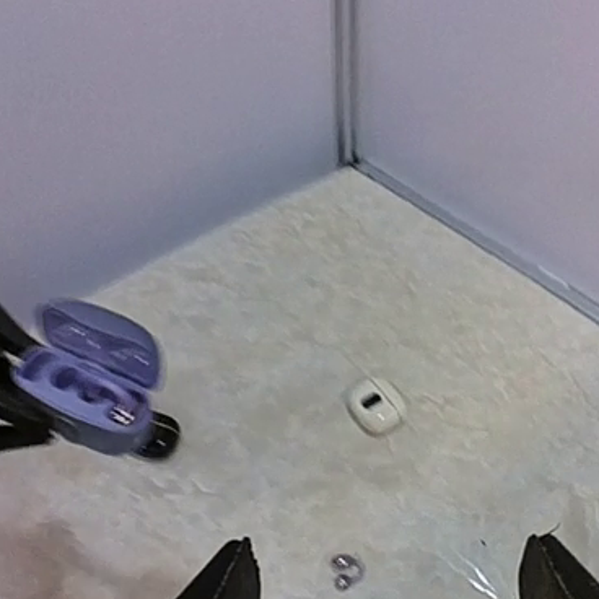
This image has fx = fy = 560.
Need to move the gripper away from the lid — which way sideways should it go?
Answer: right
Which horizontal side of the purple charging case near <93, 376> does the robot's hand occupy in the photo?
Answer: right
